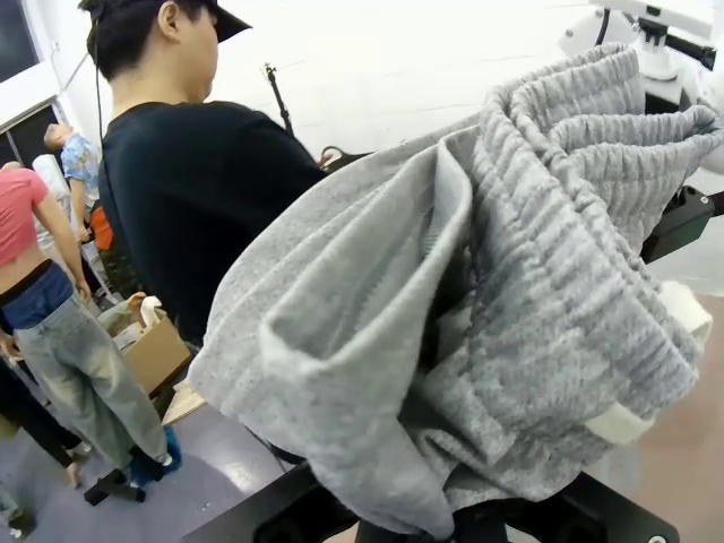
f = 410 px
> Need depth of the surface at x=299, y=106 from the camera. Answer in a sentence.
The camera is separated from the surface at x=299, y=106 by 2.05 m.
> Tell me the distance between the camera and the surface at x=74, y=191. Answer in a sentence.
The estimated depth of the surface at x=74, y=191 from the camera is 2.28 m.
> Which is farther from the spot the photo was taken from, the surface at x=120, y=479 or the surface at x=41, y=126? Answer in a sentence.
In this photo, of the surface at x=120, y=479 and the surface at x=41, y=126, the more distant one is the surface at x=41, y=126.
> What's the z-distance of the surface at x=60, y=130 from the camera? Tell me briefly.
The camera depth at the surface at x=60, y=130 is 2.13 m.
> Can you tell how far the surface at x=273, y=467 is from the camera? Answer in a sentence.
From the viewpoint of this photo, the surface at x=273, y=467 is 1.60 m away.
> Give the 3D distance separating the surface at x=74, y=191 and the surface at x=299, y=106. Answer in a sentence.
The estimated distance from the surface at x=299, y=106 to the surface at x=74, y=191 is 1.68 m.
